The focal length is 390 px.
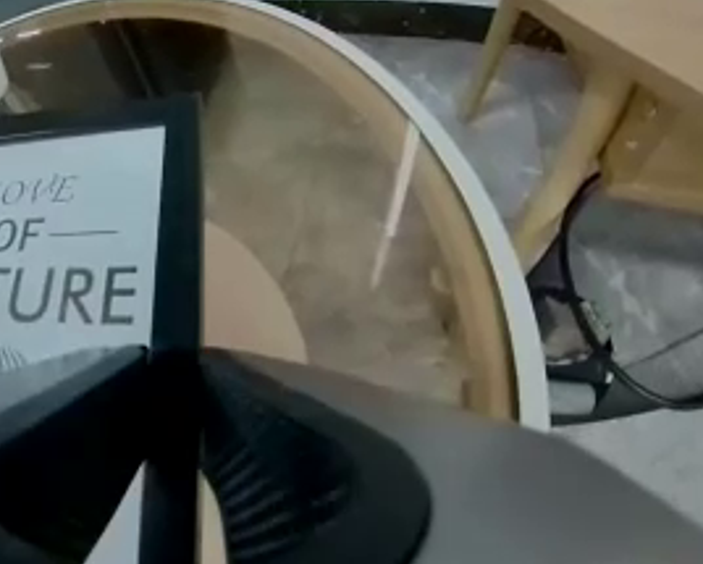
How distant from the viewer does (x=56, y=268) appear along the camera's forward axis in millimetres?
108

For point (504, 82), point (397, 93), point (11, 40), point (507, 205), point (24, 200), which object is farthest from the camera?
point (504, 82)

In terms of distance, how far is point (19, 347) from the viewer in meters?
0.102

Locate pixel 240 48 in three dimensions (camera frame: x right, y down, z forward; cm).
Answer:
(-6.6, -15.7, 23.2)

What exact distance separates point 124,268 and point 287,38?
0.181 meters

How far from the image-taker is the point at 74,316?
109 mm

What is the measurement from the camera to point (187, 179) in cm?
12.3

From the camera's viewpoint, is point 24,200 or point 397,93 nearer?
point 24,200

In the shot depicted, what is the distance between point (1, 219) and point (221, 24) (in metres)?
0.211

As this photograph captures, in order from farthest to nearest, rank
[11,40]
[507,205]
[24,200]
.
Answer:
[507,205] → [11,40] → [24,200]

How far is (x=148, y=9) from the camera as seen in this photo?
0.779 feet

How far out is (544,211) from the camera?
498 millimetres

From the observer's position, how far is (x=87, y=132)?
0.115 metres

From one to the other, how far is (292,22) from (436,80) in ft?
2.276

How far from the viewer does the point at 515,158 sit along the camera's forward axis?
74.2 cm

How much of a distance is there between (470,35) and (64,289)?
39.45 inches

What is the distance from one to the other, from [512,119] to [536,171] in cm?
12.2

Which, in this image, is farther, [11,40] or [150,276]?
[11,40]

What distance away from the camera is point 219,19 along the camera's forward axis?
0.752 ft

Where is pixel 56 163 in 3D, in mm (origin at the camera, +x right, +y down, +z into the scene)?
(-104, -38, 111)

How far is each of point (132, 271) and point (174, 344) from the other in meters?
0.028

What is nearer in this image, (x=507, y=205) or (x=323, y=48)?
(x=323, y=48)

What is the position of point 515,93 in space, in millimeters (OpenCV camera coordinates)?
(360, -355, 801)
